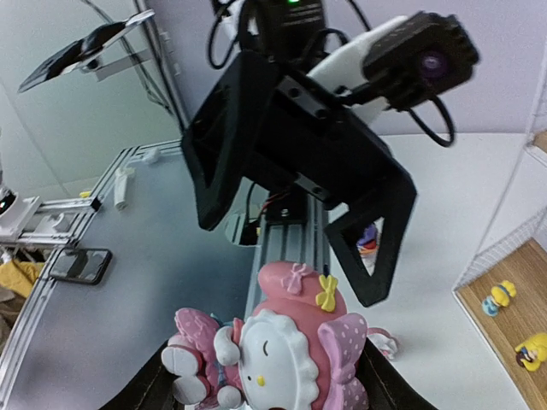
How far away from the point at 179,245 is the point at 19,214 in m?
0.566

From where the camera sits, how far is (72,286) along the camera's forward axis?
0.473m

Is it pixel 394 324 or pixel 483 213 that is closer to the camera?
pixel 394 324

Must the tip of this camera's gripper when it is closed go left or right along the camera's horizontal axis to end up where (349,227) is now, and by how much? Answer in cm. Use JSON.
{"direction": "right", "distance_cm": 5.2}

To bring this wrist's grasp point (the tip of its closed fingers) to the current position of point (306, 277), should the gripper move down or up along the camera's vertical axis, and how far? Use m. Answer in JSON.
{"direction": "up", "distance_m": 0.033}

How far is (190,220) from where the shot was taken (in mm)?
540

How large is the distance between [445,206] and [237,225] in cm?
36.9

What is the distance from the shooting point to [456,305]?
1.063 feet

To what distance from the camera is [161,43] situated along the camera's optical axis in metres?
0.544

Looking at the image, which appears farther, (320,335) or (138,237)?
(138,237)

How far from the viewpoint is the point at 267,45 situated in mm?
192

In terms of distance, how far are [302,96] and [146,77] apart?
612 millimetres

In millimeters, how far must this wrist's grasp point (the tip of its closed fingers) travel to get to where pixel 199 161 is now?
83

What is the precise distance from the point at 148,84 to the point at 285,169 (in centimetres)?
61.2

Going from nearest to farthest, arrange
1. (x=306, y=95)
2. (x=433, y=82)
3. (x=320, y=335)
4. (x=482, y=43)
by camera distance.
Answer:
(x=320, y=335)
(x=433, y=82)
(x=306, y=95)
(x=482, y=43)

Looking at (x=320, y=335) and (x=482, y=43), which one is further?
(x=482, y=43)

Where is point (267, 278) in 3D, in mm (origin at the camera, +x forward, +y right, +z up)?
(79, 0, -20)

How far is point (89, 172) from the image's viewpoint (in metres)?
1.346

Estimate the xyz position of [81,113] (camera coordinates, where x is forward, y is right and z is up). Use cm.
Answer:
(109.0, -83.1, 41.4)

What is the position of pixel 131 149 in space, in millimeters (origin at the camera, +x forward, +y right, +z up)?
(838, -424, 174)

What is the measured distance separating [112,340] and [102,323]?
0.141ft

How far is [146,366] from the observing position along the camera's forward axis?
6.8 centimetres

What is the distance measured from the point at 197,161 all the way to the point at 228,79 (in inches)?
1.53

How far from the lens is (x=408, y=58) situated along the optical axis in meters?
0.110

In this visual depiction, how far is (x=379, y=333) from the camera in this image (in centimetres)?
27.7

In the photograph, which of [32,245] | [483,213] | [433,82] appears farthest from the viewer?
[32,245]

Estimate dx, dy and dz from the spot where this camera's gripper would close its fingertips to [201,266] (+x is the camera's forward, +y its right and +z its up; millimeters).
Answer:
(364, -106, -45)
